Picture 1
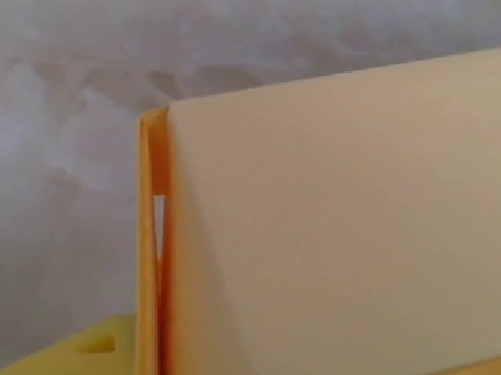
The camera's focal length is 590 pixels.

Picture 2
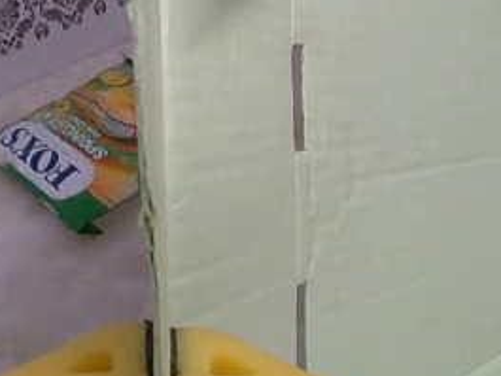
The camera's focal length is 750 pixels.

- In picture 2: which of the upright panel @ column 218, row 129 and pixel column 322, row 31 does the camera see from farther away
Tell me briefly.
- That's pixel column 322, row 31.
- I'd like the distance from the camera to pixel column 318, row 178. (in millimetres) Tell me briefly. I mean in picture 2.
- Close to 149 millimeters.
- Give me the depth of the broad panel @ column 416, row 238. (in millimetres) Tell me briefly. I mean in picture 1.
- I'd say 77 millimeters.
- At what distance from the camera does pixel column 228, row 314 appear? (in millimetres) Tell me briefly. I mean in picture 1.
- Maybe 68 millimeters.
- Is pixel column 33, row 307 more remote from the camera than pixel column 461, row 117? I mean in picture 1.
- yep
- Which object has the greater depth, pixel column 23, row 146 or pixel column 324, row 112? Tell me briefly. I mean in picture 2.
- Looks like pixel column 23, row 146.
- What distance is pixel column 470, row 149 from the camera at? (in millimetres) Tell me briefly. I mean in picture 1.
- I'd estimate 88 millimeters.
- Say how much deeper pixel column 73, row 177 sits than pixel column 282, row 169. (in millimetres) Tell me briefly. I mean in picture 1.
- 82 millimeters farther.
